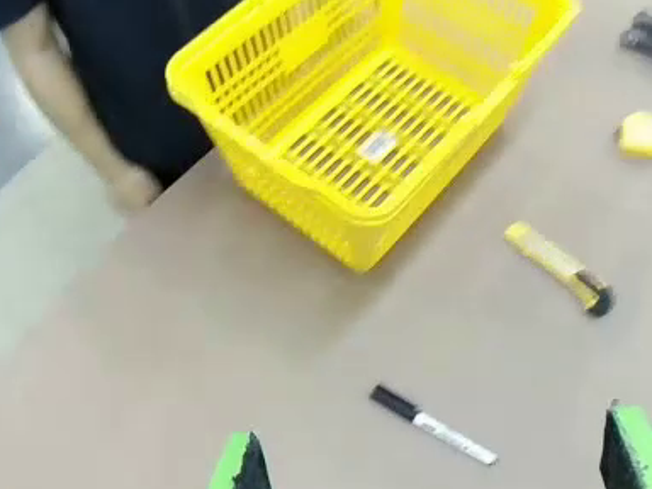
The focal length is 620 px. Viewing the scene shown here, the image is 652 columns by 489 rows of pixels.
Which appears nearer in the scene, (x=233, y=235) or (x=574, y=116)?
(x=233, y=235)

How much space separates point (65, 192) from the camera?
1758mm

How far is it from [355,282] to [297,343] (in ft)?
0.293

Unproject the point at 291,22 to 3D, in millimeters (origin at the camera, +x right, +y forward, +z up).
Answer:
(-40, 623, 234)

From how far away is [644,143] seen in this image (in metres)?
0.691

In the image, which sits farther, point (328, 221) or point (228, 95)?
point (228, 95)

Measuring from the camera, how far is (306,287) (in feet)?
2.117

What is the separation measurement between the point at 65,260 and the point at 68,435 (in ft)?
3.881

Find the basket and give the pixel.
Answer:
[447,158]

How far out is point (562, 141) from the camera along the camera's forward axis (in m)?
0.722

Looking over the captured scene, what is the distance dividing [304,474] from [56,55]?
1.846 ft

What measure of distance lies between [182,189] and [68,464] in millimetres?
333

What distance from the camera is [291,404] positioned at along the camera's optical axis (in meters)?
0.590

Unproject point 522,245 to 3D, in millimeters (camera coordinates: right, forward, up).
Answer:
(216, 657, -1)

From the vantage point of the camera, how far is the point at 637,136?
69.5cm

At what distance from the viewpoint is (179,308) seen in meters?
0.640

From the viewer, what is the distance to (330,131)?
2.392ft

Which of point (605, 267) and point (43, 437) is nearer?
point (43, 437)
